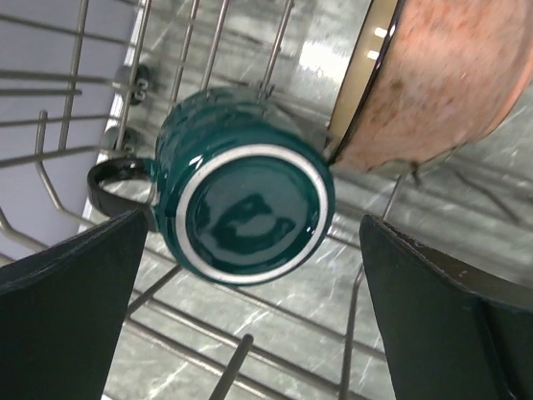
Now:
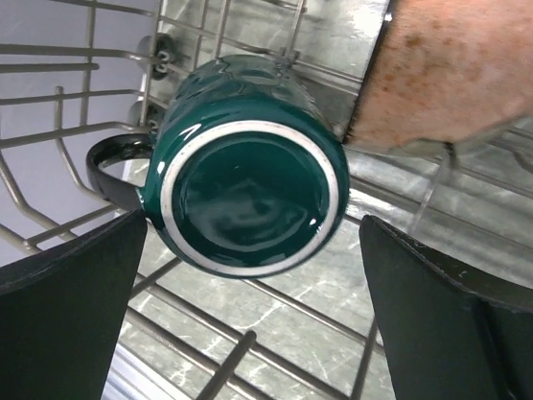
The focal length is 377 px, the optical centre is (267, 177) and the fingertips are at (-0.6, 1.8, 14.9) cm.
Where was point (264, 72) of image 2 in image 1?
[255, 103]
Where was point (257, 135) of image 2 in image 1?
[263, 158]
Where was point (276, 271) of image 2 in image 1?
[272, 277]
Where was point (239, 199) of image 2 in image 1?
[243, 213]
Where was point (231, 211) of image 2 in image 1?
[235, 224]
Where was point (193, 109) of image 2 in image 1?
[206, 134]
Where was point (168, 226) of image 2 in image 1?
[180, 239]
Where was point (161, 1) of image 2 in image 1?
[140, 33]
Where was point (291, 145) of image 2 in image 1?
[292, 166]
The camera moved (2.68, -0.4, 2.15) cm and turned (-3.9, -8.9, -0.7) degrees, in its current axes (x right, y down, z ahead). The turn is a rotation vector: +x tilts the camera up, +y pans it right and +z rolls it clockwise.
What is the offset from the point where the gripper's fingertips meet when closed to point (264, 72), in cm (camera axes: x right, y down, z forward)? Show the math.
Same point in image 1: (255, 103)
Lens distortion: small
Without the rotation = (255, 103) rotated by (3.9, 8.9, 0.7) degrees = (315, 75)
Disparity in x = 315 − 264 = 51 px
Pixels from centre = 315 − 267 = 48 px
Depth = (focal length × move right − pixels from centre × move ahead) ÷ disparity = (377 × 2.68 − 48 × 2.15) ÷ 51 = (1010.36 − 103.2) ÷ 51 = 907.16 ÷ 51 = 17.8 cm
Right of the camera = (x − centre x) × depth ÷ focal length = (264 − 267) × 17.8 ÷ 377 = -0.1 cm
Down from the camera = (y − centre y) × depth ÷ focal length = (72 − 177) × 17.8 ÷ 377 = -5.0 cm
Offset = (right, down, depth) − fingertips = (-0.1, -5.0, 17.8) − (-0.6, 1.8, 14.9) = (0.5, -6.8, 2.9) cm
Between the fingers? no
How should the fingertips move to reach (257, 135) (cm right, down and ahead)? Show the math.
Same point in image 1: (263, 158)
Lens distortion: small
Without the rotation = (263, 158) rotated by (3.9, 8.9, 0.7) degrees = (323, 132)
Disparity in x = 323 − 257 = 66 px
Pixels from centre = 323 − 267 = 56 px
Depth = (focal length × move right − pixels from centre × move ahead) ÷ disparity = (377 × 2.68 − 56 × 2.15) ÷ 66 = (1010.36 − 120.4) ÷ 66 = 889.96 ÷ 66 = 13.5 cm
Right of the camera = (x − centre x) × depth ÷ focal length = (257 − 267) × 13.5 ÷ 377 = -0.4 cm
Down from the camera = (y − centre y) × depth ÷ focal length = (135 − 177) × 13.5 ÷ 377 = -1.5 cm
Offset = (right, down, depth) − fingertips = (-0.4, -1.5, 13.5) − (-0.6, 1.8, 14.9) = (0.2, -3.3, -1.4) cm
Between the fingers? no
